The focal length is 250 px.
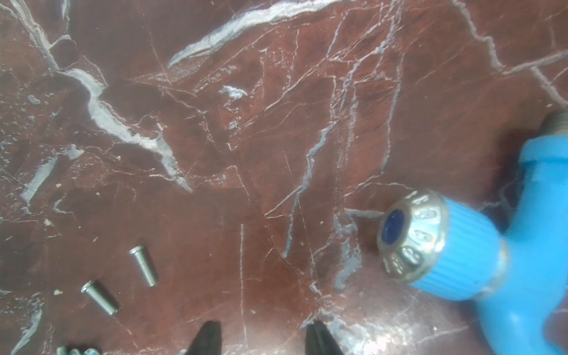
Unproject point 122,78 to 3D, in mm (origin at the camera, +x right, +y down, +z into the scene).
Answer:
(-102, -58, 153)

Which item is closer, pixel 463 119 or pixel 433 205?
pixel 433 205

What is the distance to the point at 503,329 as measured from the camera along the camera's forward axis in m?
0.110

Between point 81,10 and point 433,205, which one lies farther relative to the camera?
point 81,10

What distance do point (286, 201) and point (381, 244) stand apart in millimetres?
51

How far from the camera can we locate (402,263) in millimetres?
103

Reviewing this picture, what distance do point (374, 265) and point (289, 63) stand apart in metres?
0.113

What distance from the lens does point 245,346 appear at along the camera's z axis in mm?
130

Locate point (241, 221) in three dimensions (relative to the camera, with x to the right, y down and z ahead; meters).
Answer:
(-0.024, 0.023, 0.139)

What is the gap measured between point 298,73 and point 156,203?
10.8 cm

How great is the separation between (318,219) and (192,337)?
0.091 m

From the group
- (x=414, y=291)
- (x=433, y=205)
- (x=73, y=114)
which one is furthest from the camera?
(x=73, y=114)

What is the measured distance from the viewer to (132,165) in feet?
0.478

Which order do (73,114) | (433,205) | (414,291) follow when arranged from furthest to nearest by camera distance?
(73,114), (414,291), (433,205)

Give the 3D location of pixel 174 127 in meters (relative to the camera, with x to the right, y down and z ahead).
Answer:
(-0.066, -0.028, 0.148)

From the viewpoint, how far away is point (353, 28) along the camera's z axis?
0.493ft

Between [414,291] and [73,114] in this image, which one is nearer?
[414,291]

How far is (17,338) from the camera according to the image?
135mm

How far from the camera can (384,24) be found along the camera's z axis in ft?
0.491

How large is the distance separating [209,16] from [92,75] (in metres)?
0.083

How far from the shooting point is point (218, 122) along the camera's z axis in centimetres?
14.7

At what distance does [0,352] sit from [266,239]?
176 mm

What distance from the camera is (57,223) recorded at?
14.3 centimetres
